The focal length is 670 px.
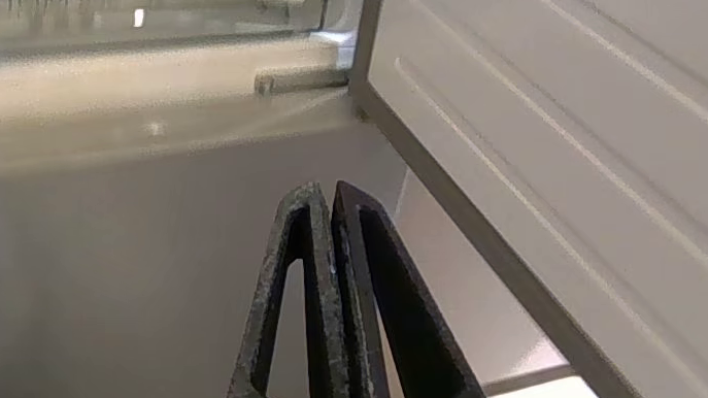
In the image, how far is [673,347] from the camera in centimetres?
34.6

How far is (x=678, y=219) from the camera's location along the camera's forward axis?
12.90 inches

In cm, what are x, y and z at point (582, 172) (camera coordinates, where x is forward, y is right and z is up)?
(37.3, 12.1, 1.4)

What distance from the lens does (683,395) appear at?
34.5 cm

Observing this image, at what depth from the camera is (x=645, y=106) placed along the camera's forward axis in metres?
0.330

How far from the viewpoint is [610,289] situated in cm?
37.3

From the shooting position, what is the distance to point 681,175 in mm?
320

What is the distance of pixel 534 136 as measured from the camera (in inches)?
15.71

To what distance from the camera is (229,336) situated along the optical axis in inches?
30.86

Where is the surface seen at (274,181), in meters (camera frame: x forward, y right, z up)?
(0.650, -0.080, 0.017)

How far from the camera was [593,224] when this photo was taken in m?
0.373

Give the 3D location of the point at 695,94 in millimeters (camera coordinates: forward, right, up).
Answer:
(306, 146, 45)
